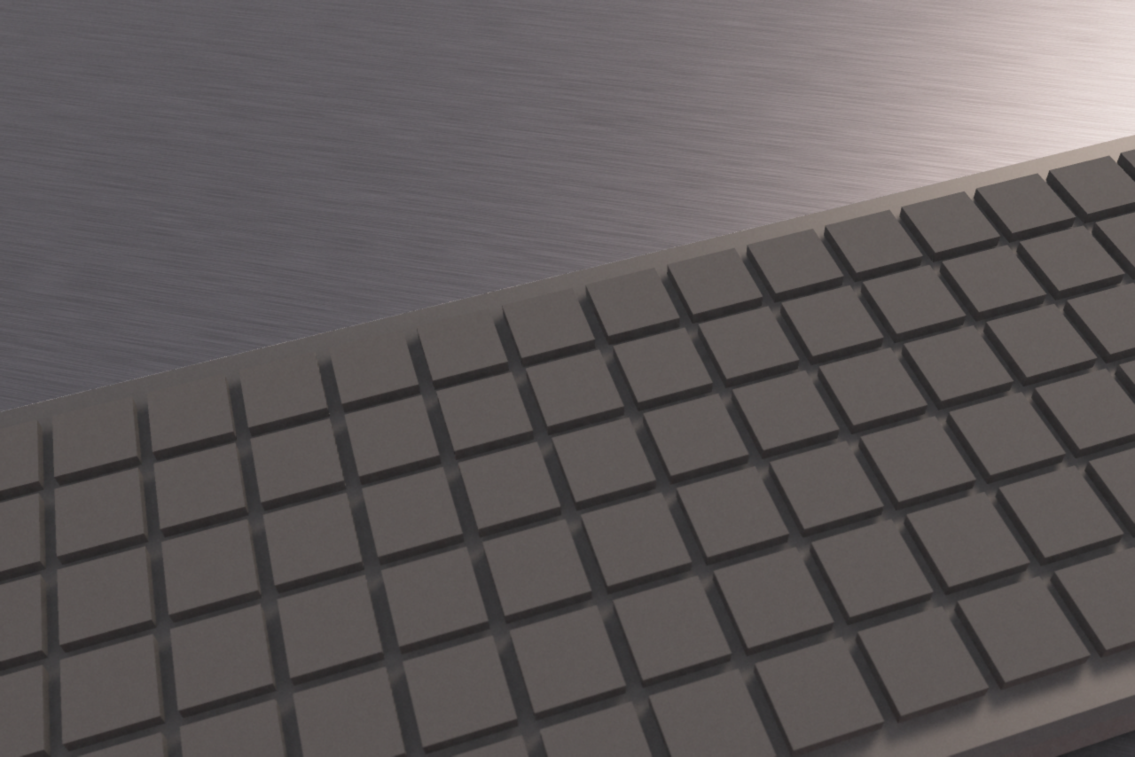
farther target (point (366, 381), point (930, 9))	Point (930, 9)
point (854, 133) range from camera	12.5 in
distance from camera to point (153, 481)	9.3 in
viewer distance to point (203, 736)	7.8 in
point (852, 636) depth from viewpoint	8.2 in
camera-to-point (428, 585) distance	8.4 in
